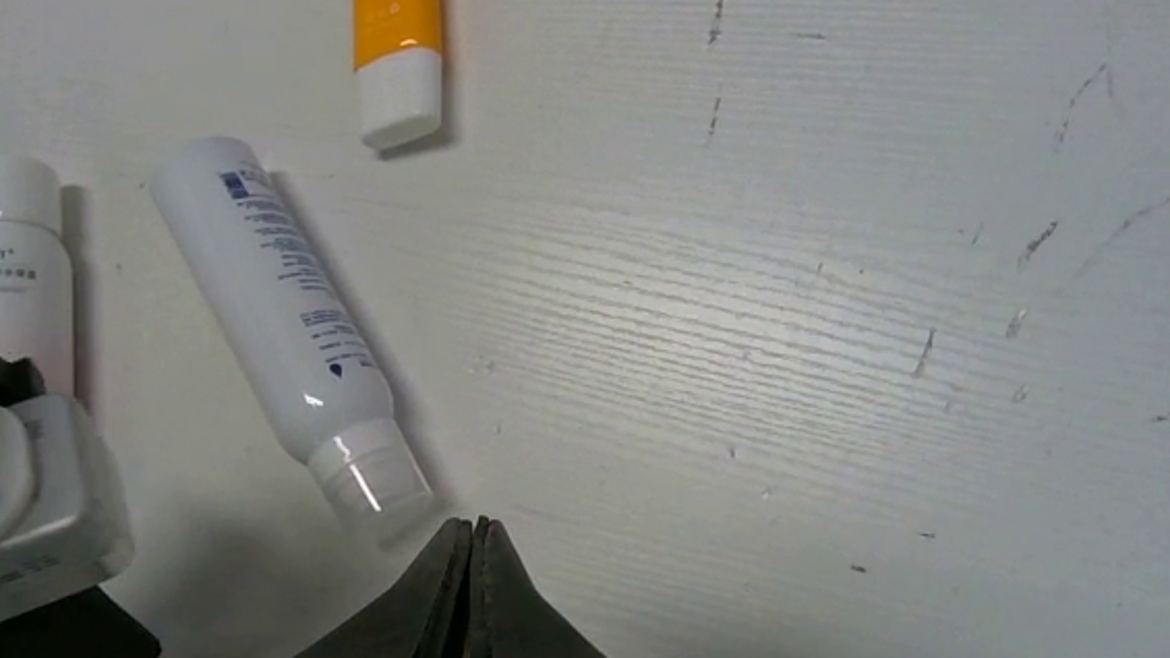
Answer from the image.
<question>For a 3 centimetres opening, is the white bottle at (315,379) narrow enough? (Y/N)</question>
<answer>N</answer>
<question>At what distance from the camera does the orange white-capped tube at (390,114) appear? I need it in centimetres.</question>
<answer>29.6</answer>
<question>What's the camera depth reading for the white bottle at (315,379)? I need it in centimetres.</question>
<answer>27.4</answer>
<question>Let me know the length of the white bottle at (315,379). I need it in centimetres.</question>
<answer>16.4</answer>
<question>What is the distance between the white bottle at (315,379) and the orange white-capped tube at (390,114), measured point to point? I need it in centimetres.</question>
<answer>10.4</answer>
